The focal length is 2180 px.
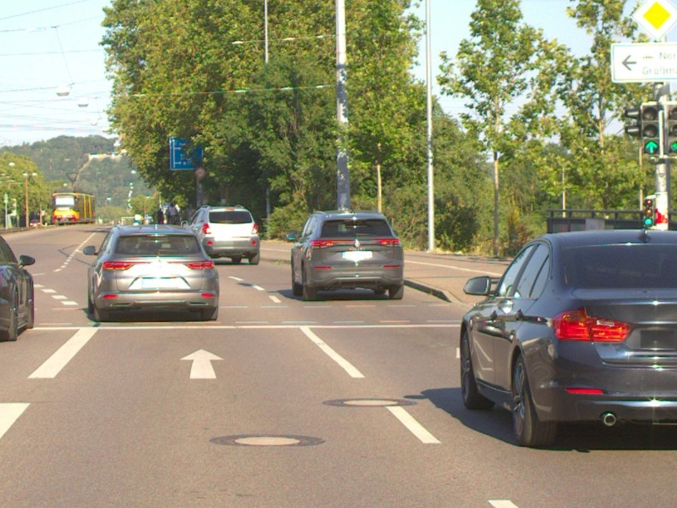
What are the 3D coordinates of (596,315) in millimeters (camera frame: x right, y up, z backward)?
(1547, -365, -13149)

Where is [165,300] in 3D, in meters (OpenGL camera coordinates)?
(-2.46, -0.66, -30.99)

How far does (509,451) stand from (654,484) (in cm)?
186

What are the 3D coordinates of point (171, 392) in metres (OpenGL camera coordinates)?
(-1.47, -1.21, -19.16)

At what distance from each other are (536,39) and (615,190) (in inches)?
471

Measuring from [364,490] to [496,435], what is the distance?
3605 millimetres

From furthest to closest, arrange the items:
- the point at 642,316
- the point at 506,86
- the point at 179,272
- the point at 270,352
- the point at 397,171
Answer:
the point at 397,171 > the point at 506,86 > the point at 179,272 > the point at 270,352 > the point at 642,316

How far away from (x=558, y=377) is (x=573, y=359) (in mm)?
295

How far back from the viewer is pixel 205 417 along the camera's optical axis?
16.8 meters

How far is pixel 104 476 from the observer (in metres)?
13.0

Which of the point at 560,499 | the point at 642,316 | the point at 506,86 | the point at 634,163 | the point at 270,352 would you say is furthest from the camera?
the point at 506,86

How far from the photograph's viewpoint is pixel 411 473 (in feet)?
43.3

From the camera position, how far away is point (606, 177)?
50.9 metres

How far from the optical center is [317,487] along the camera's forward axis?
12.4 m

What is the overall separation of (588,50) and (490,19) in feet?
36.9

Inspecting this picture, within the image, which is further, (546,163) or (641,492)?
(546,163)

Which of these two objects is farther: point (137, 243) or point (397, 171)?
point (397, 171)

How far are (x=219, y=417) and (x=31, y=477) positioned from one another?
3.96 meters

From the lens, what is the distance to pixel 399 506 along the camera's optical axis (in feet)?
38.6

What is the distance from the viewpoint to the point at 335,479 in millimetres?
12952

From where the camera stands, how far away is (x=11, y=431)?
15.6m

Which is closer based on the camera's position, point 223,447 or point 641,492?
point 641,492

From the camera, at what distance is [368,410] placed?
17466 millimetres
